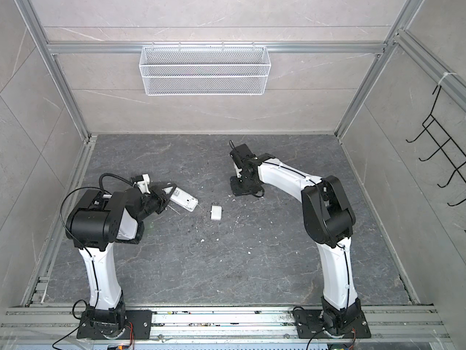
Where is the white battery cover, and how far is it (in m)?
(215, 213), 0.970 m
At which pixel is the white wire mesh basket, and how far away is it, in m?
(192, 74), 0.955 m
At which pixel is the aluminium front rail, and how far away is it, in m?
(388, 325), 0.764 m
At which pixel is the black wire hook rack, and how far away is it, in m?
(448, 153), 0.737 m
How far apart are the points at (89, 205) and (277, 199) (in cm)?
69.1
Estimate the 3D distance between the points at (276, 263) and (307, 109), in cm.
66.8
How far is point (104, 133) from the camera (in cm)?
125.1
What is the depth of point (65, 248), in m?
0.90
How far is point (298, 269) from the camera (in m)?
0.85
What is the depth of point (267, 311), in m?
0.78
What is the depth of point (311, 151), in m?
1.17
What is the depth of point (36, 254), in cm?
90.7
